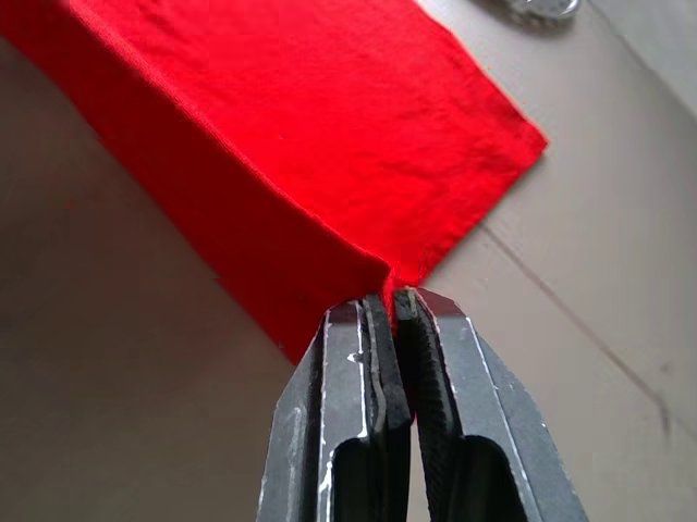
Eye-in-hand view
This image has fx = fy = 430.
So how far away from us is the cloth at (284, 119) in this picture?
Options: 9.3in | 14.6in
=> 9.3in
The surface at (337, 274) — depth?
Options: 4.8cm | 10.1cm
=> 10.1cm
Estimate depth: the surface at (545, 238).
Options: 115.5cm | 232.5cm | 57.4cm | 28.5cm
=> 28.5cm
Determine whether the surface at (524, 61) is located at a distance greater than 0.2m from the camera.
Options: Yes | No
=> Yes
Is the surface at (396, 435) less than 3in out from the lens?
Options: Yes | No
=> Yes
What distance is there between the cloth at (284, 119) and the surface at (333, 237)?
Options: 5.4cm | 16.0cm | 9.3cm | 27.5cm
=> 16.0cm
